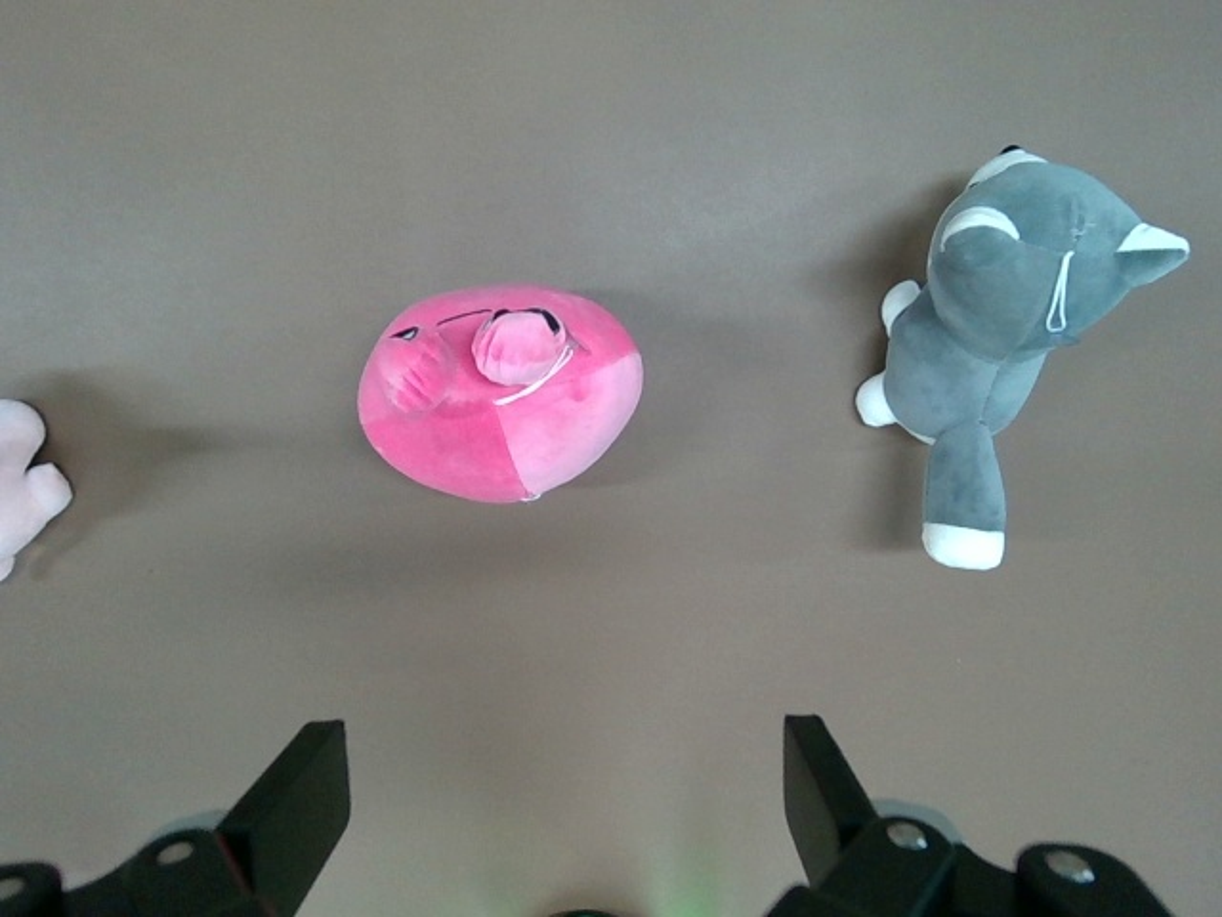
Input: In the real world, how wide is the pink toy located at (499, 390) in centimetres? Digits only.
Output: 18.0
Input: What is the distance between the camera and the pink toy located at (499, 390) in centimetres? Digits only.
Output: 42.9
